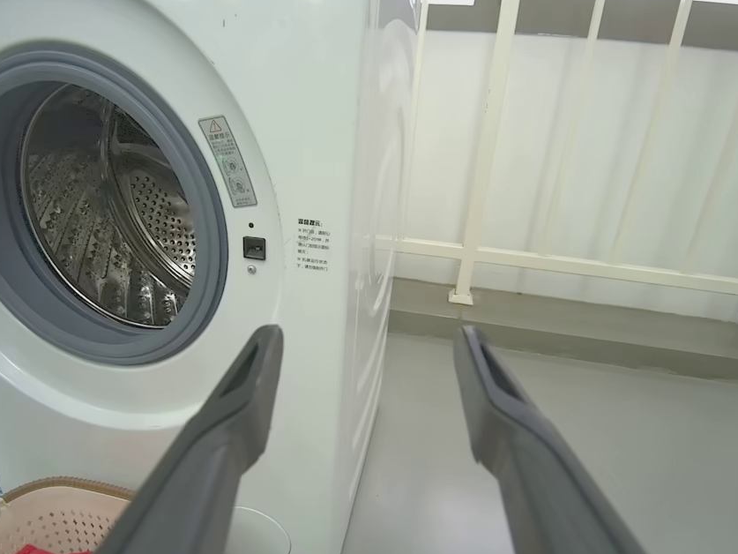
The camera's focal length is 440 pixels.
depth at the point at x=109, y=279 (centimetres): 69
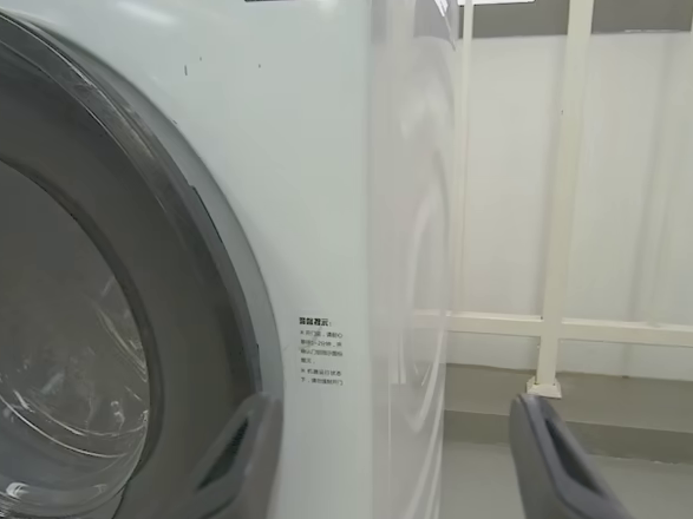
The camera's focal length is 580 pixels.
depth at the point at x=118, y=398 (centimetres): 45
